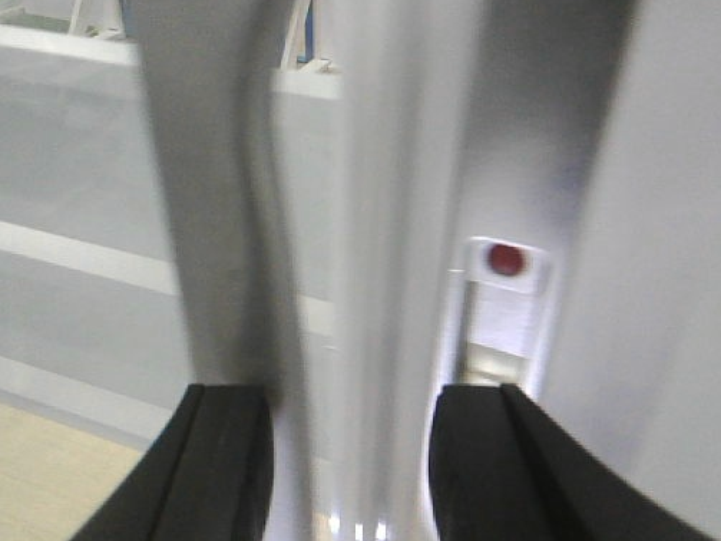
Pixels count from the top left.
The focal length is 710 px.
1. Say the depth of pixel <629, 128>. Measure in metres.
I'd say 0.121 m.
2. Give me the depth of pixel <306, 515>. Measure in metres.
I'd estimate 0.168 m.
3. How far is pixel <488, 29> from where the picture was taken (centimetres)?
It's about 12.2 cm away.
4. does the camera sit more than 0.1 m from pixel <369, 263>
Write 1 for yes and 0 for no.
1
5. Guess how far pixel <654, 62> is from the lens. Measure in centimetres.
Depth: 11.2 cm.
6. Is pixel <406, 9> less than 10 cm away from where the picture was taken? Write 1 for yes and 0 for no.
0
